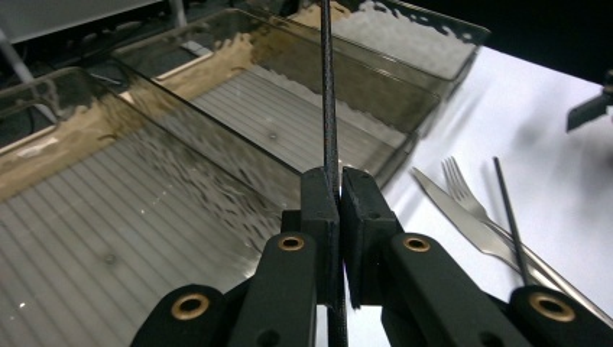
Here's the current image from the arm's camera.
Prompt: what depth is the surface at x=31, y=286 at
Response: roughly 0.22 m

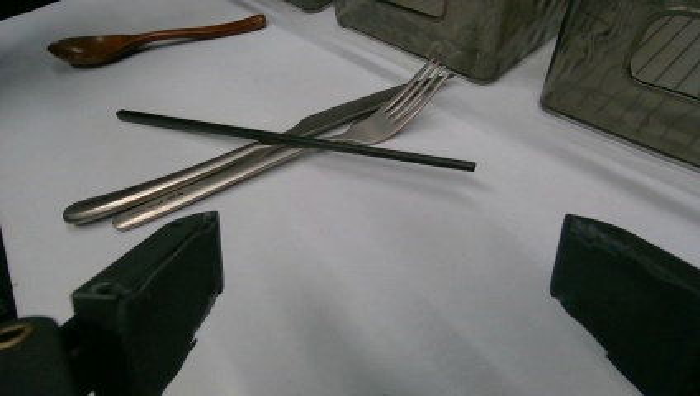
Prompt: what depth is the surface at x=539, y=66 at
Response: roughly 0.22 m

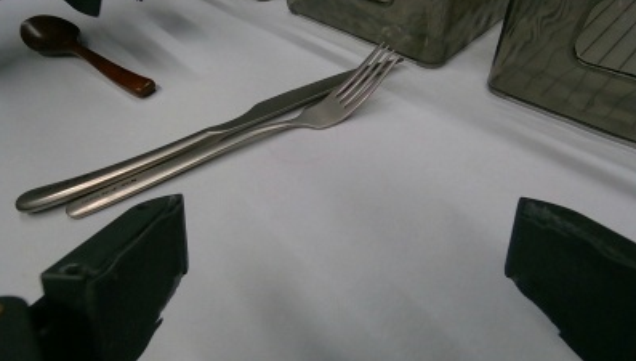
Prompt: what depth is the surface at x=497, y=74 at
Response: roughly 0.19 m

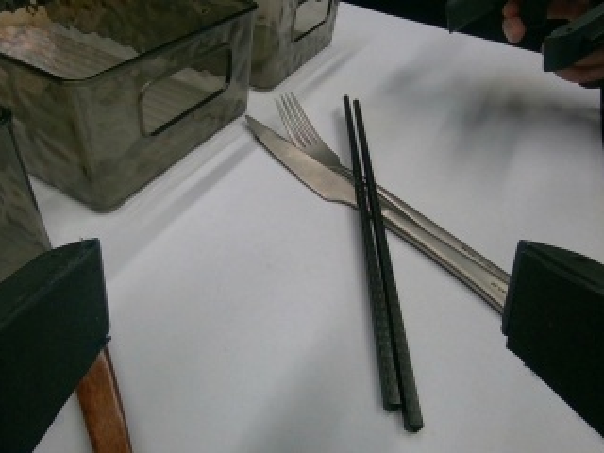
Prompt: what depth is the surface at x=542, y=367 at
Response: roughly 0.08 m

